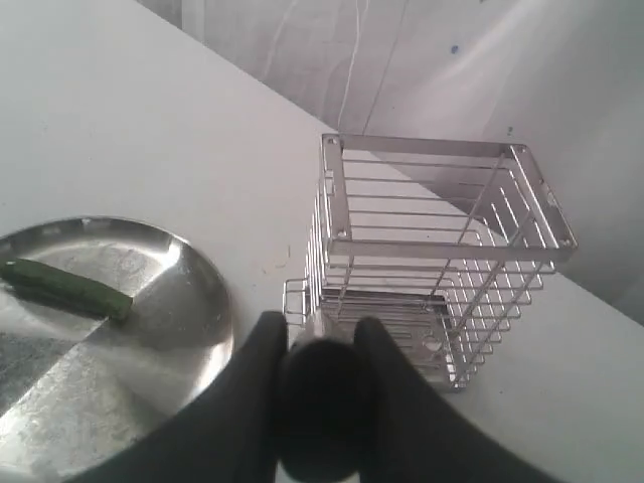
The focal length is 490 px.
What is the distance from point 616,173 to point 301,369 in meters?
0.584

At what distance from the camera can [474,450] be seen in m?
0.064

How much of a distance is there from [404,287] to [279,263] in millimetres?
134

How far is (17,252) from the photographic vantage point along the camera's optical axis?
46.8 centimetres

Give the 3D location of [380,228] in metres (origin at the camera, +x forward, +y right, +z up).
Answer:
(0.581, 0.071, -0.010)

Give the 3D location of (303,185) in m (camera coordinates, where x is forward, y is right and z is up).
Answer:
(0.606, -0.021, 0.043)

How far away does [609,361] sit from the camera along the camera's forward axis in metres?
0.509

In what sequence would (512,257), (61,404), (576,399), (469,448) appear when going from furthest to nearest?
1. (576,399)
2. (61,404)
3. (512,257)
4. (469,448)

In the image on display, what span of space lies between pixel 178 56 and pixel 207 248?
365 millimetres

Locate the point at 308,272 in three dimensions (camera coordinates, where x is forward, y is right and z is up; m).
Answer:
(0.515, -0.013, -0.054)

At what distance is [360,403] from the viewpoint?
89 mm

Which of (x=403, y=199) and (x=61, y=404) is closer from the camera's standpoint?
(x=61, y=404)

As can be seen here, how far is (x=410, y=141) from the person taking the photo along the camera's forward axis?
0.347 m

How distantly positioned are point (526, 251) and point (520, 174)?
0.071m

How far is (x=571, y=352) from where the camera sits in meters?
0.509

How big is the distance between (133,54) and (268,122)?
23.5 centimetres

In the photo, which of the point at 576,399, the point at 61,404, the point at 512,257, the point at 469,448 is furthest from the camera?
the point at 576,399

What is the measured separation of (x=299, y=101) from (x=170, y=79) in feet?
0.697

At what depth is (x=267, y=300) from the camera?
0.492 m

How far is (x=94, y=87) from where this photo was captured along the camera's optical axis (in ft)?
2.189

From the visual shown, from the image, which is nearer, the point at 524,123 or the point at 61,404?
the point at 61,404

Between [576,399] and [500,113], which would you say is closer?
[576,399]

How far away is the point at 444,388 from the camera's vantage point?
45.6 cm
